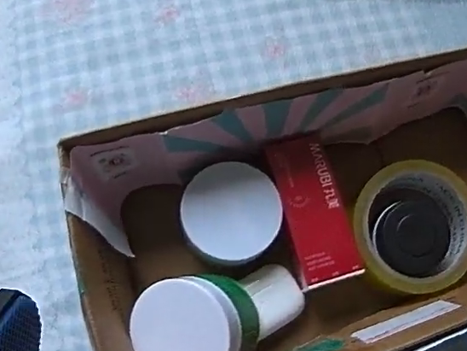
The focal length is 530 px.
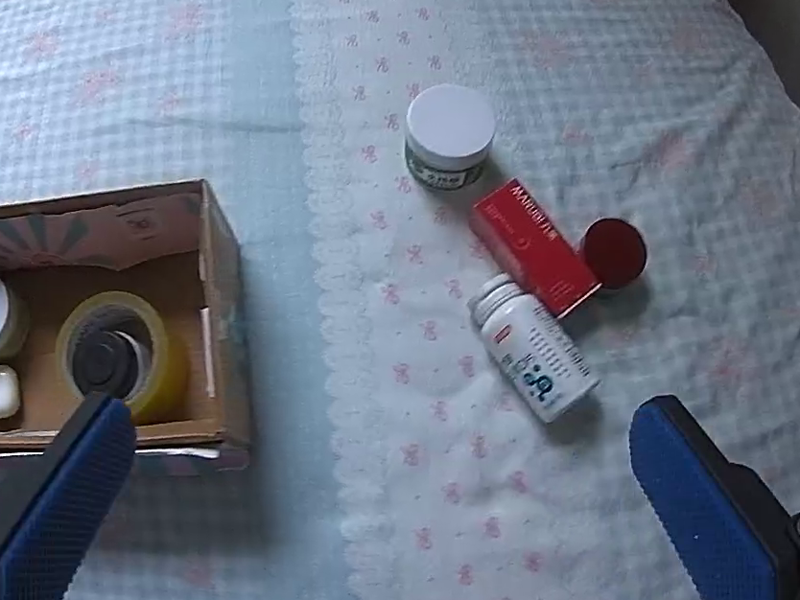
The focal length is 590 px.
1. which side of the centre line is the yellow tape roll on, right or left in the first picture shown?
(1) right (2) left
(1)
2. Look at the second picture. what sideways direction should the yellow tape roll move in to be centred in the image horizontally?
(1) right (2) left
(1)
